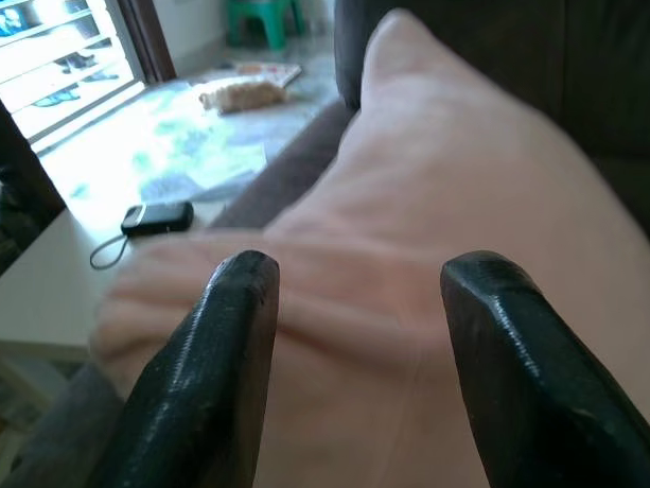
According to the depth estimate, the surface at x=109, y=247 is 31.9 in from the camera.
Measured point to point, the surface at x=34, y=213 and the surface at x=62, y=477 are 32.4 in apart.
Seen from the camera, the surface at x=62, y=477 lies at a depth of 10.3 in.
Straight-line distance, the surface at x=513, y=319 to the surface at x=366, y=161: 7.2 in.
